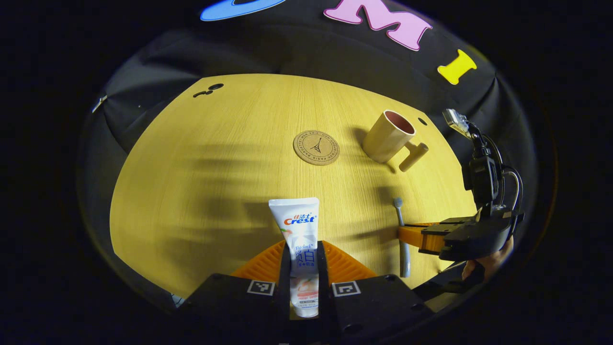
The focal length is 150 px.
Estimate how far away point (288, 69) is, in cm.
42.1
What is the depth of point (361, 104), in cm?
43.0
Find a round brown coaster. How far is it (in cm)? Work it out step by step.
Location: (316, 145)
Edges: (293, 147), (339, 147)
Apparent size = 339 - 293 = 46 px
Physical size ~ 8.9 cm
Distance from the camera = focal length * physical size / apparent size = 150 * 8.9 / 46 = 29.0 cm
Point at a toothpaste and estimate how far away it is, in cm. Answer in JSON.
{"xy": [294, 211], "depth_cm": 10.3}
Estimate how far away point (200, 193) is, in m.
0.19
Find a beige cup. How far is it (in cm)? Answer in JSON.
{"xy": [390, 134], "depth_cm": 23.7}
